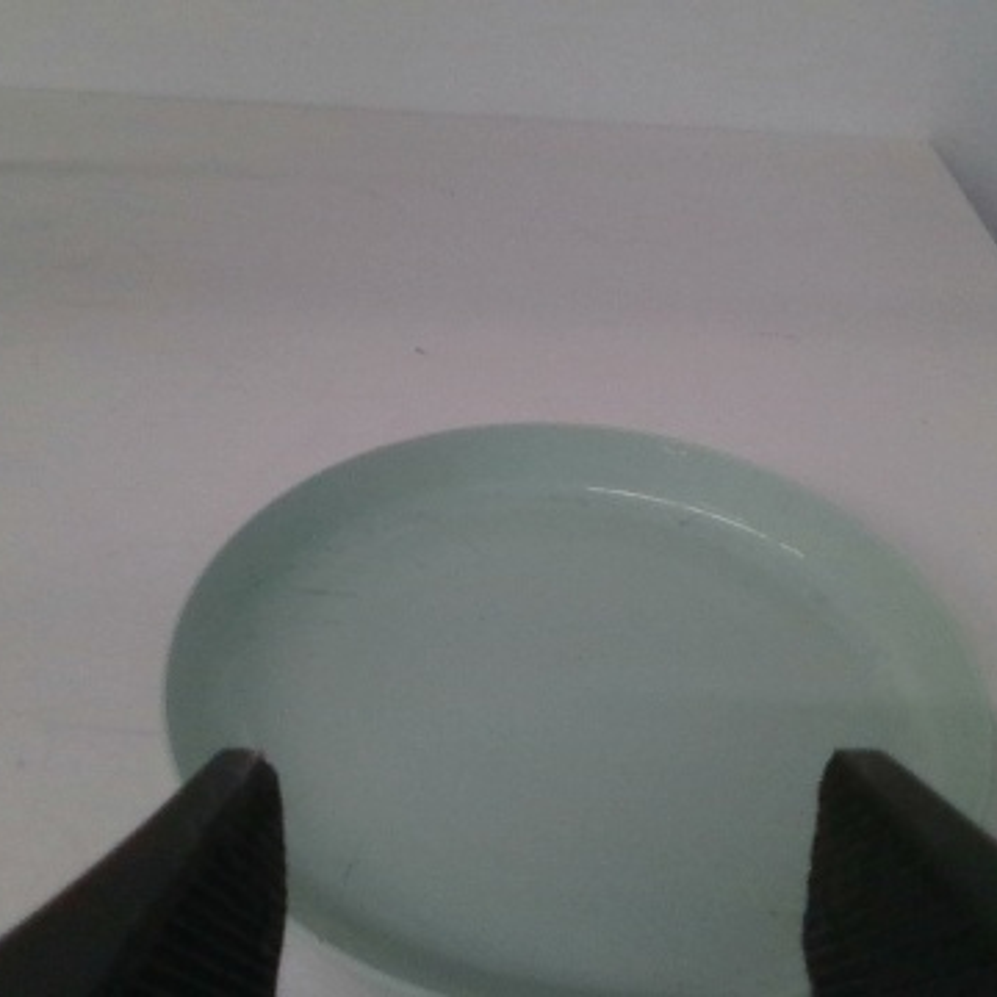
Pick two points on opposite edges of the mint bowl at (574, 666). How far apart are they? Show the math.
Actual size ≈ 18.7 cm
Opposite edges: (167, 711), (987, 711)
Size in the image = 987 - 167 = 820 px
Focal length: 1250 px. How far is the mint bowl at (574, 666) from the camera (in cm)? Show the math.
Depth = focal length * actual size / size in the image = 1250 * 18.7 / 820 = 28.5 cm
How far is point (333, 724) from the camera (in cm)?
29.6
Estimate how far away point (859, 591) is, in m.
0.335
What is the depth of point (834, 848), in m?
0.113
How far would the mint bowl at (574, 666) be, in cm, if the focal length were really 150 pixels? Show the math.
Depth = focal length * actual size / size in the image = 150 * 18.7 / 820 = 3.4 cm
